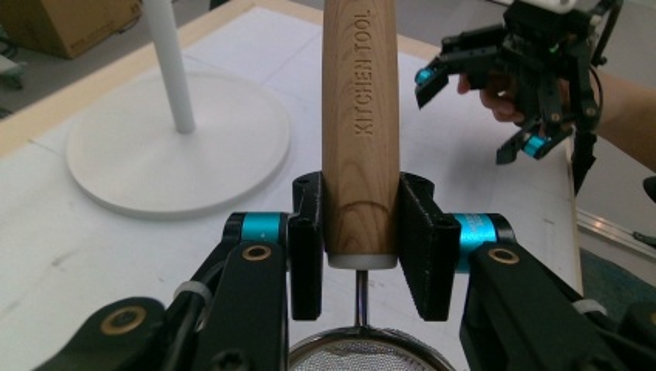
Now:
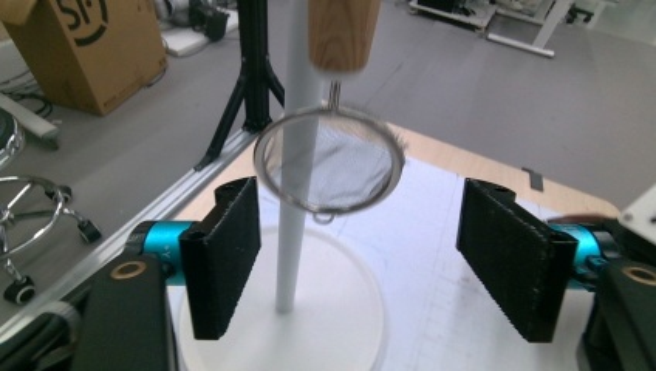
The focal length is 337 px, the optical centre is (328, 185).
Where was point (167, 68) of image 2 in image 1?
[141, 16]
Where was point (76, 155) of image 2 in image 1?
[42, 95]
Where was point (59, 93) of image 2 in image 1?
[22, 33]
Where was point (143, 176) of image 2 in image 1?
hidden
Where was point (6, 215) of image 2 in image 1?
out of view
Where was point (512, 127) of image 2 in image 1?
hidden
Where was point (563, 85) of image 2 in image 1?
hidden
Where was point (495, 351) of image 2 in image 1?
hidden
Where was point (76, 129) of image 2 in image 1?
[43, 70]
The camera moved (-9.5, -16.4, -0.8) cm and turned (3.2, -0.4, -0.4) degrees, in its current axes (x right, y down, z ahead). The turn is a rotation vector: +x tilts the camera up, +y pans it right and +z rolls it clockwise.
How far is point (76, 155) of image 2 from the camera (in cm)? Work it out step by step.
Match in image 1: (42, 95)
Lens distortion: small
Without the rotation = (42, 95) rotated by (-3.2, 0.4, 0.4) degrees = (50, 113)
Disparity in y = 113 − 155 = -42 px
Pixels from centre = 113 − 185 = -72 px
Depth = (focal length × move down − pixels from centre × move ahead) ÷ disparity = (337 × (-16.4) − (-72) × (-0.8)) ÷ (-42) = (-5526.8 − 57.6) ÷ (-42) = -5584.4 ÷ (-42) = 133.0 cm
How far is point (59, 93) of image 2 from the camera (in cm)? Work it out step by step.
Match in image 1: (22, 33)
Lens distortion: small
Without the rotation = (22, 33) rotated by (-3.2, 0.4, 0.4) degrees = (34, 54)
Disparity in y = 54 − 93 = -39 px
Pixels from centre = 54 − 185 = -131 px
Depth = (focal length × move down − pixels from centre × move ahead) ÷ disparity = (337 × (-16.4) − (-131) × (-0.8)) ÷ (-39) = (-5526.8 − 104.8) ÷ (-39) = -5631.6 ÷ (-39) = 144.4 cm
